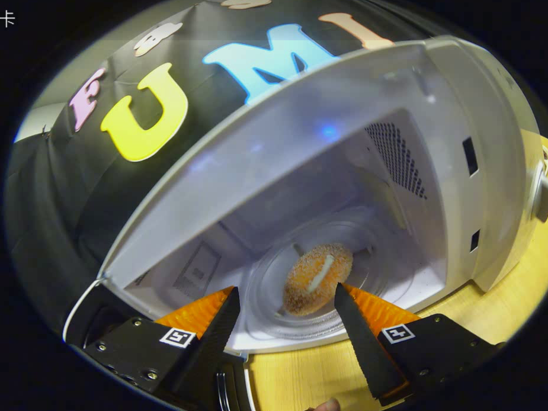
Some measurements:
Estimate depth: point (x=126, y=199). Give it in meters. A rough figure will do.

0.46 meters

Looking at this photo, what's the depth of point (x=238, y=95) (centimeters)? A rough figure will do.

39 centimeters

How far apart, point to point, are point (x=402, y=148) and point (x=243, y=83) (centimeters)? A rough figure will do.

46 centimeters

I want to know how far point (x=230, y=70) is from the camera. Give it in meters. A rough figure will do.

0.37 meters

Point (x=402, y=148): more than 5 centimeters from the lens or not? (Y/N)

Y

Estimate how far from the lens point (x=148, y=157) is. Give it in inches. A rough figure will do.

17 inches

